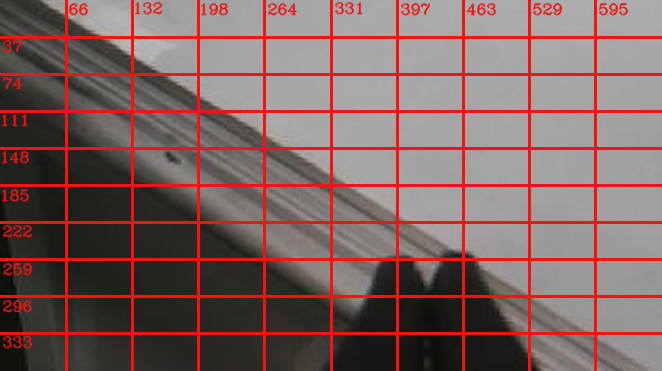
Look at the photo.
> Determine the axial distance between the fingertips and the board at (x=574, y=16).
approx. 0.062 metres
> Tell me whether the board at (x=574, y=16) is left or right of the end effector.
right
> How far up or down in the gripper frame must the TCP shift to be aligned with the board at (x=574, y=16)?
up by 0.021 metres
